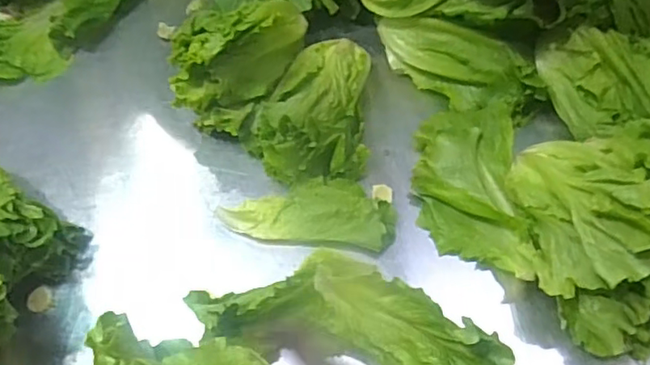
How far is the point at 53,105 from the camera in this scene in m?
0.633

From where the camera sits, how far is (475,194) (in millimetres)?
525

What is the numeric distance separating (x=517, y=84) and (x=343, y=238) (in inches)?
8.96

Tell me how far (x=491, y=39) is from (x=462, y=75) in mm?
45

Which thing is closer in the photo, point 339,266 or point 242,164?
point 339,266

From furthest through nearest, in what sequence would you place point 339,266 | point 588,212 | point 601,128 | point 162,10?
1. point 162,10
2. point 601,128
3. point 339,266
4. point 588,212

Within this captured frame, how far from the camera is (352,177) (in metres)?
0.553

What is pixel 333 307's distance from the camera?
468 millimetres

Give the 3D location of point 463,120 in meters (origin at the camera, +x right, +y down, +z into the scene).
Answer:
(0.134, -0.060, 0.572)

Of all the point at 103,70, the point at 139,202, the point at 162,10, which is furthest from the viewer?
the point at 162,10

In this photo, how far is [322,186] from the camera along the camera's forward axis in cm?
53.4

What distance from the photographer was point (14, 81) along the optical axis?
64.6 cm

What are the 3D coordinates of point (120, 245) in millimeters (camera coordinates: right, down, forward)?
(-195, 61, 567)

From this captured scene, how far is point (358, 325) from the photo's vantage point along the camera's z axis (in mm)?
463

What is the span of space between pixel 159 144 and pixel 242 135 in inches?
3.81

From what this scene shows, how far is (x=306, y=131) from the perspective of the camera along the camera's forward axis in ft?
1.685

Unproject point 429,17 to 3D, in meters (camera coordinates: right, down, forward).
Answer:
(0.102, -0.161, 0.579)

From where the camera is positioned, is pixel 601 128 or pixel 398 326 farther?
pixel 601 128

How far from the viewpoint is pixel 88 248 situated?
0.535m

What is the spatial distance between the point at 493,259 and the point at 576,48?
22.2cm

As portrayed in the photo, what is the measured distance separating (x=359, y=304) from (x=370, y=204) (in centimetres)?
8.9

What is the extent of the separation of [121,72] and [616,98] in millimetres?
502

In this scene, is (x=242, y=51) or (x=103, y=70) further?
(x=103, y=70)
